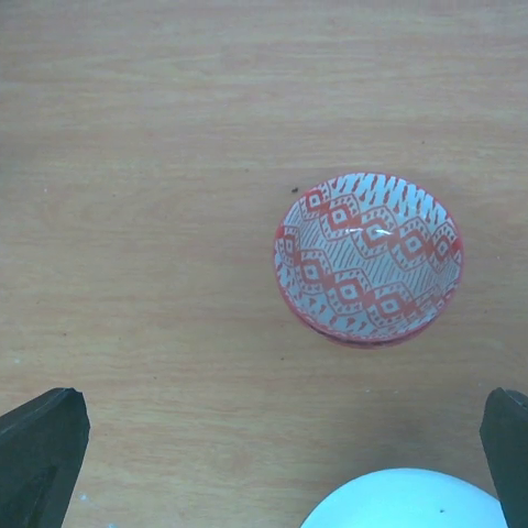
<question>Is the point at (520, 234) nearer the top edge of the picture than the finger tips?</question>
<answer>Yes.</answer>
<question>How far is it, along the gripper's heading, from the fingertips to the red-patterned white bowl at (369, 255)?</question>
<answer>0.215 metres.</answer>
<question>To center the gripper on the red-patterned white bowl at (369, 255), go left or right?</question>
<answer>Right.</answer>
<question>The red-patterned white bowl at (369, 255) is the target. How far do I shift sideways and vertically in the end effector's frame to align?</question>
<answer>0.061 metres to the right; 0.062 metres down.</answer>
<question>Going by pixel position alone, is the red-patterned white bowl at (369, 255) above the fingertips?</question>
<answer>Yes.</answer>
